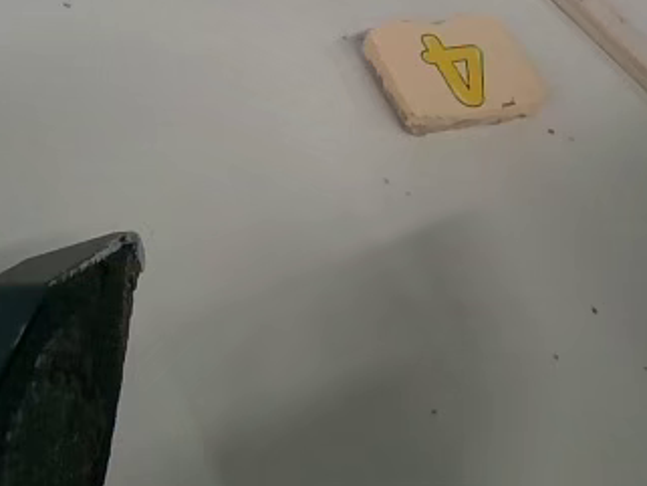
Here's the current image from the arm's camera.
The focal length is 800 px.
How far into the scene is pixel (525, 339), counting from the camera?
6in
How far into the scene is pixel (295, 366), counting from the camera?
5in
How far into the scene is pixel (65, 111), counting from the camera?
6in
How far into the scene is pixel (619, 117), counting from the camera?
7in
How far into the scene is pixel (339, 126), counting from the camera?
6in
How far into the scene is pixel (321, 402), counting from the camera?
5in
